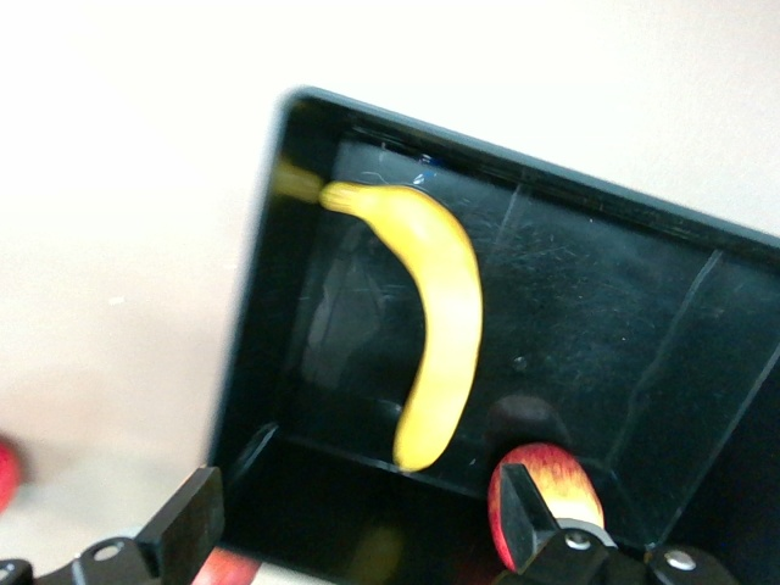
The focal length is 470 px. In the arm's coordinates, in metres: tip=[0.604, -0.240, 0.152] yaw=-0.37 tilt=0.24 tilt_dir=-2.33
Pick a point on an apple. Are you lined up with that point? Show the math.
Apple: at (555, 482)
Going straight down, the gripper lands at: (399, 319)
Offset right in the picture ≈ 0.097 m
Offset up in the picture ≈ -0.084 m
Picture right, in the arm's axes = (cos(yaw), sin(yaw)) = (cos(-0.37), sin(-0.37)) = (0.932, -0.362)
Picture up, in the arm's axes = (-sin(yaw), cos(yaw)) = (0.362, 0.932)
Move = offset right × picture right + offset up × picture up = 0.097 × (0.932, -0.362) + (-0.084) × (0.362, 0.932) = (0.060, -0.113) m
Goal = tip + move = (0.604, -0.240) + (0.060, -0.113) = (0.664, -0.353) m
Length of the move = √(0.060² + (-0.113)²) = 0.128 m
Lined up (within 0.02 m)? 0.128 ≥ 0.02, so no
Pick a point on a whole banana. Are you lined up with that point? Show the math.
Whole banana: at (436, 335)
Going straight down, the gripper lands at: (399, 319)
Offset right in the picture ≈ 0.025 m
Offset up in the picture ≈ 0.004 m
Picture right, in the arm's axes = (cos(yaw), sin(yaw)) = (cos(-0.37), sin(-0.37)) = (0.932, -0.362)
Picture up, in the arm's axes = (-sin(yaw), cos(yaw)) = (0.362, 0.932)
Move = offset right × picture right + offset up × picture up = 0.025 × (0.932, -0.362) + 0.004 × (0.362, 0.932) = (0.025, -0.005) m
Goal = tip + move = (0.604, -0.240) + (0.025, -0.005) = (0.629, -0.245) m
Length of the move = √(0.025² + (-0.005)²) = 0.025 m
Lined up (within 0.02 m)? 0.025 ≥ 0.02, so no
